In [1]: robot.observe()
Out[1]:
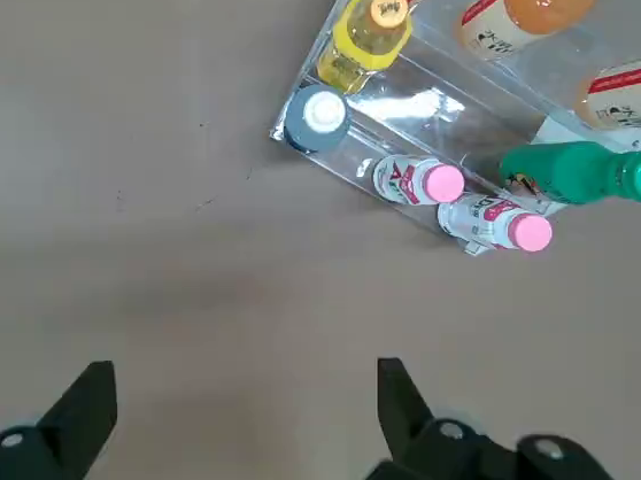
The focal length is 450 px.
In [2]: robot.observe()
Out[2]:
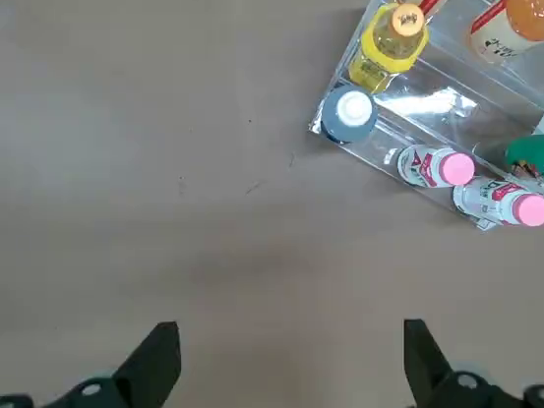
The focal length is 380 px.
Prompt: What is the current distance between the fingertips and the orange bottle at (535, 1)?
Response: Approx. 329 millimetres.

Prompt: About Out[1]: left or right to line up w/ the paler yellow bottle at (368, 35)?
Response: Right.

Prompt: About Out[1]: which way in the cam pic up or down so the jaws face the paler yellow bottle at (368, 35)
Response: Up.

